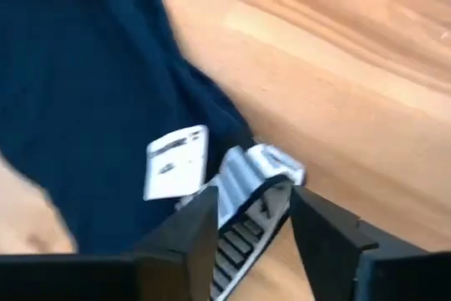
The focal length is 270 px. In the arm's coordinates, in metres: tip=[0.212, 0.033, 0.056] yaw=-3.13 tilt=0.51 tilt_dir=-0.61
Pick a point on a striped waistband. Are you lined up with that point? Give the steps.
Striped waistband: pixel (248, 180)
Spot straight below the gripper: (272, 186)
Offset right in the picture: about -0.012 m
Offset up in the picture: about 0.002 m
Picture right, in the arm's axes = (cos(yaw), sin(yaw)) = (cos(-3.13), sin(-3.13)) = (-1.000, -0.012)
Picture up, in the arm's axes = (-sin(yaw), cos(yaw)) = (0.012, -1.000)
Move = offset right * picture right + offset up * picture up = -0.012 * (-1.000, -0.012) + 0.002 * (0.012, -1.000) = (0.012, -0.002) m
Target = tip + move = (0.212, 0.033) + (0.012, -0.002) = (0.224, 0.031) m
Distance to move = sqrt(0.012^2 + (-0.002)^2) = 0.012 m
Lined up (within 0.02 m)? 0.012 < 0.02, so yes
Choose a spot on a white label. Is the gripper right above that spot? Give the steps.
White label: pixel (175, 159)
Spot straight below the gripper: (272, 186)
Offset right in the picture: about -0.078 m
Offset up in the picture: about 0.007 m
Picture right, in the arm's axes = (cos(yaw), sin(yaw)) = (cos(-3.13), sin(-3.13)) = (-1.000, -0.012)
Picture up, in the arm's axes = (-sin(yaw), cos(yaw)) = (0.012, -1.000)
Move = offset right * picture right + offset up * picture up = -0.078 * (-1.000, -0.012) + 0.007 * (0.012, -1.000) = (0.078, -0.006) m
Target = tip + move = (0.212, 0.033) + (0.078, -0.006) = (0.290, 0.027) m
Distance to move = sqrt(0.078^2 + (-0.006)^2) = 0.078 m
Lined up (within 0.02 m)? 0.078 >= 0.02, so no
